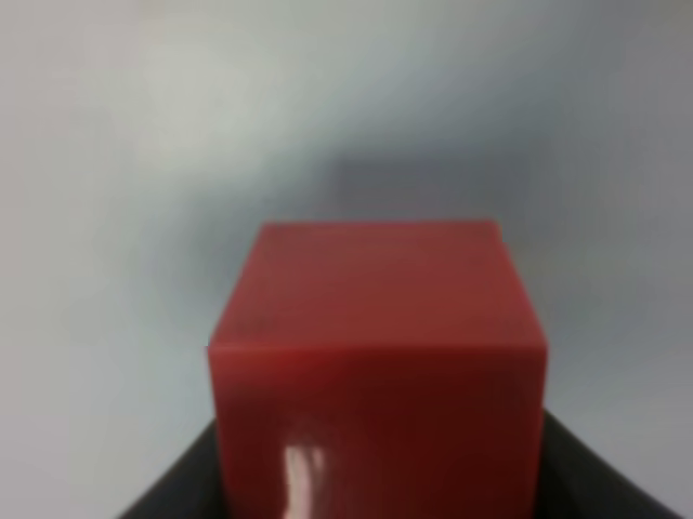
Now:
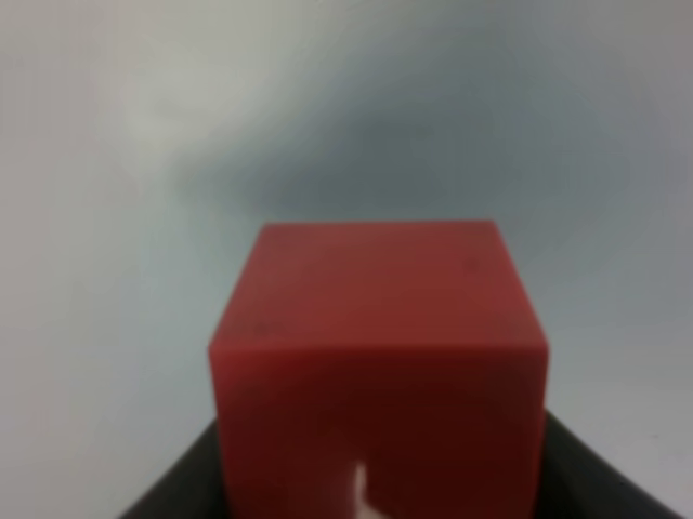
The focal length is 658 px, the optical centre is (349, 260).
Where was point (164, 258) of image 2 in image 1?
out of view
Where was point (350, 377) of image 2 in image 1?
moved
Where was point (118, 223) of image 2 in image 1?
out of view
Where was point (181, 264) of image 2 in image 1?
out of view
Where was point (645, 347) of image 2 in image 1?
out of view
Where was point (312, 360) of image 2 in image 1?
moved
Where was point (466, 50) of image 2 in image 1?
out of view
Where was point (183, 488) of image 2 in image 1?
on the gripper
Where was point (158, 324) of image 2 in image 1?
out of view
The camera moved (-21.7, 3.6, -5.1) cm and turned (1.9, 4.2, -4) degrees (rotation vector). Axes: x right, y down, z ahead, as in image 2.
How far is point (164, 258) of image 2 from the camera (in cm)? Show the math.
In image 1: out of view, so can't triangulate
Depth by eye ≈ 19.7 cm
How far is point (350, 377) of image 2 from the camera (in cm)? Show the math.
In image 1: it moved, so can't triangulate
Depth by eye ≈ 8.6 cm
